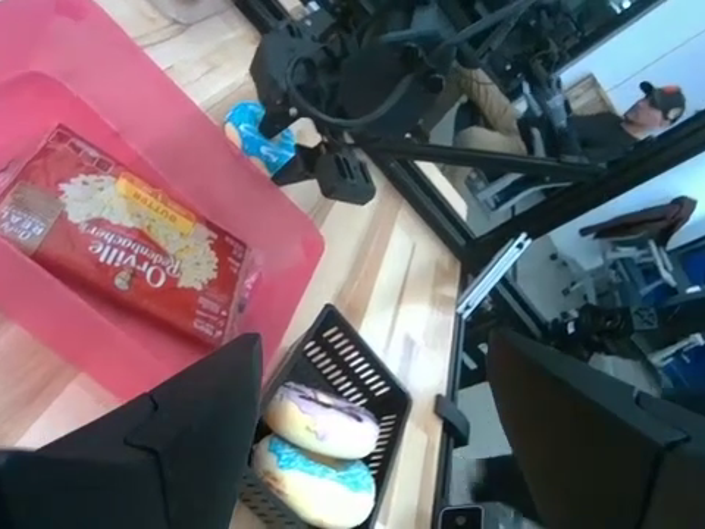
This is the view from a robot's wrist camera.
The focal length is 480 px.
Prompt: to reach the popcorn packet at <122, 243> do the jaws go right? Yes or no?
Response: No

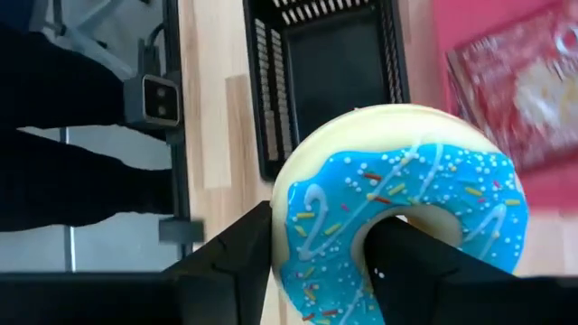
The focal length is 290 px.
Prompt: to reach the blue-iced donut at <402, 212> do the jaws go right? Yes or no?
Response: Yes

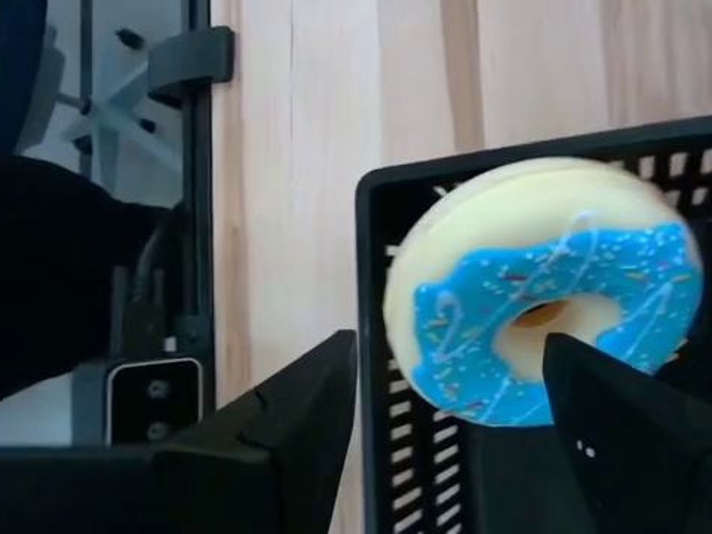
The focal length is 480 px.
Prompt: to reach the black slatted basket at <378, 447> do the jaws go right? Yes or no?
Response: No

